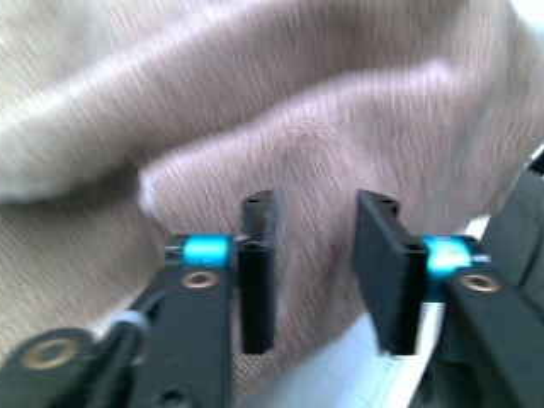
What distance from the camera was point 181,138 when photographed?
0.14 metres

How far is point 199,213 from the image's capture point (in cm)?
11.9

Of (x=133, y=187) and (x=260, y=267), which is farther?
(x=133, y=187)

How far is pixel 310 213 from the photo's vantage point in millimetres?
121

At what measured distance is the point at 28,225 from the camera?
0.14m

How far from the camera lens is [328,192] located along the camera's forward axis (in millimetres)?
121

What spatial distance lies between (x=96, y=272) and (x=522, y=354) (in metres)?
0.14

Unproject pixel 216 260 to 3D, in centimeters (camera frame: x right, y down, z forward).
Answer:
(-1.2, 1.3, 8.3)

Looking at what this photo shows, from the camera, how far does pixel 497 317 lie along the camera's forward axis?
0.06 meters

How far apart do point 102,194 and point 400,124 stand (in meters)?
0.12

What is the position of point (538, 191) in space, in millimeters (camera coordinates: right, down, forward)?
(226, -11, 306)

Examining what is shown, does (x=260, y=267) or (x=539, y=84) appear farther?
(x=539, y=84)

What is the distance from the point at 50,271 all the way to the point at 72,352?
0.330ft

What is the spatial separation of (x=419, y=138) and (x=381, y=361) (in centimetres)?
9.7

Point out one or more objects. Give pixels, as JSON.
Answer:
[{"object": "towel", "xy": [303, 111]}]

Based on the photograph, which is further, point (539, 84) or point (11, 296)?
point (539, 84)

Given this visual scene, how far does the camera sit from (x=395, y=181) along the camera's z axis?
13.2 centimetres

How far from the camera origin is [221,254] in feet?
0.28
